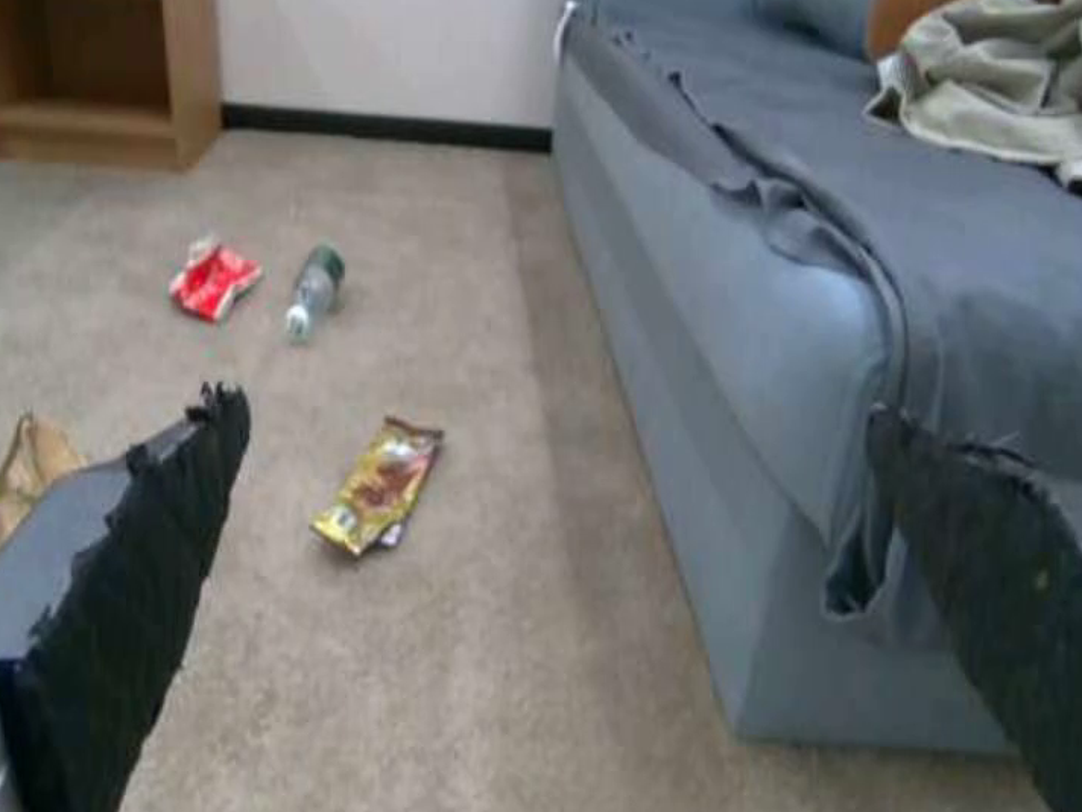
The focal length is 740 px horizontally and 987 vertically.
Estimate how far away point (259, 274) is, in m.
1.20
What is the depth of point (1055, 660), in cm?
8.8
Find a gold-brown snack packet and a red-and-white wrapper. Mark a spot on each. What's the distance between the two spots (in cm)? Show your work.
Gold-brown snack packet: pixel (379, 482), depth: about 80.0 cm
Red-and-white wrapper: pixel (213, 282), depth: about 111.2 cm
Gap in the image plane: about 36.3 cm
Depth gap = 111.2 - 80.0 = 31.2 cm
Total distance = sqrt(gap in the image plane^2 + depth gap^2) = sqrt(36.3^2 + 31.2^2) = 47.9 cm
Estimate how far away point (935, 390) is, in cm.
42.4
